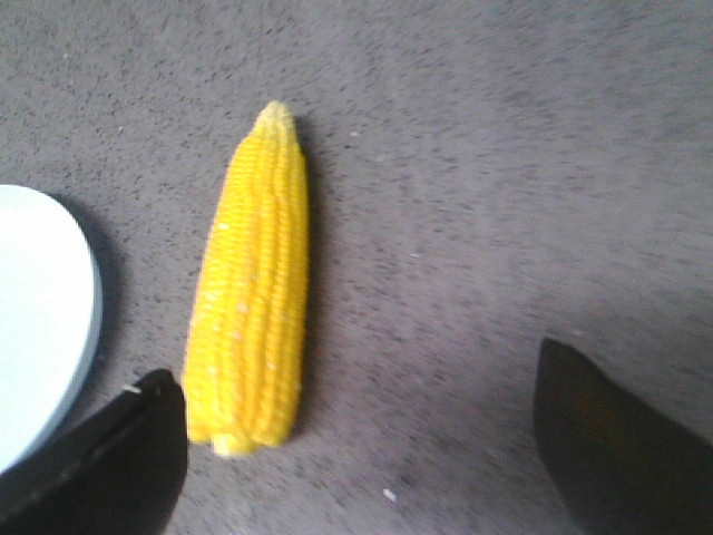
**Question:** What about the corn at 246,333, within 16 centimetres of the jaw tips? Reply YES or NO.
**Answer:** YES

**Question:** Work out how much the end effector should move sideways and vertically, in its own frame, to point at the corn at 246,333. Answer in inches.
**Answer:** left 1.9 inches, then down 1.7 inches

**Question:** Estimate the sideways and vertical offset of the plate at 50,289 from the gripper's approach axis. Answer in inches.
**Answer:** left 7.1 inches, then down 2.4 inches

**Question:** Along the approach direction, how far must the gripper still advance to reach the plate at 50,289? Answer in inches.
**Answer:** 7.6 inches

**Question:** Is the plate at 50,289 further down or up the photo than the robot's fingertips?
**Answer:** up

